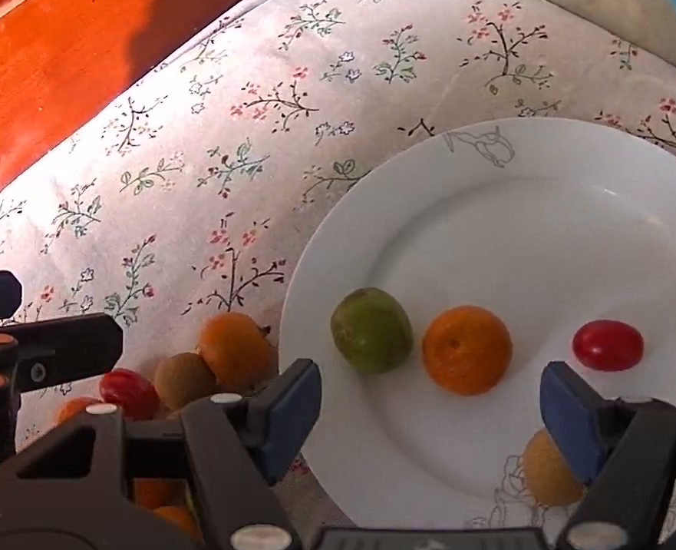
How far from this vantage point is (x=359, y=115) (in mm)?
301

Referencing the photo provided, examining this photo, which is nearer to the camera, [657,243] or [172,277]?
[657,243]

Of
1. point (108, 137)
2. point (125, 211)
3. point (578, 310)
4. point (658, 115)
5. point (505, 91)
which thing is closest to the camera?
point (578, 310)

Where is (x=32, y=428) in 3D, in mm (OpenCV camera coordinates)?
(-159, 79, 257)

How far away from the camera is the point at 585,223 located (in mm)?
227

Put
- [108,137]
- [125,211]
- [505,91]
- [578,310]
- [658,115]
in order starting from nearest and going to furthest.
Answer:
[578,310]
[658,115]
[505,91]
[125,211]
[108,137]

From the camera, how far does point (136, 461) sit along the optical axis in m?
0.086

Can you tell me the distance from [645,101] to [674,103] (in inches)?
0.61

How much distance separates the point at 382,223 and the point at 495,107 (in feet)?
0.307

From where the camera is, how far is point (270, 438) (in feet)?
0.302

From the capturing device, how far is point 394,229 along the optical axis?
9.82 inches

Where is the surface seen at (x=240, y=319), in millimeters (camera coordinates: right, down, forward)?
(-40, 18, 232)

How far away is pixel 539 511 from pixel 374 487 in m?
0.059

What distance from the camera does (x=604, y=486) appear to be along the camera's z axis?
0.065 m

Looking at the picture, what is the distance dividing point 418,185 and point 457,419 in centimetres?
10.7

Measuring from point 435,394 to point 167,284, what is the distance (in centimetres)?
14.7

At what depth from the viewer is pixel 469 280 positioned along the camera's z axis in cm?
23.2

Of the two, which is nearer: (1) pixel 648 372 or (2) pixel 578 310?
(1) pixel 648 372

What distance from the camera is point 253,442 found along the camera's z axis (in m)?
0.089

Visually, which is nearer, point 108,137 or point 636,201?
point 636,201

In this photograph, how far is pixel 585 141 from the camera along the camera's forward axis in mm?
239

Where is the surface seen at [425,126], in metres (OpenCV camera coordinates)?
(0.045, -0.077, 0.288)

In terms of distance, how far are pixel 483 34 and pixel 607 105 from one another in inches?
3.62
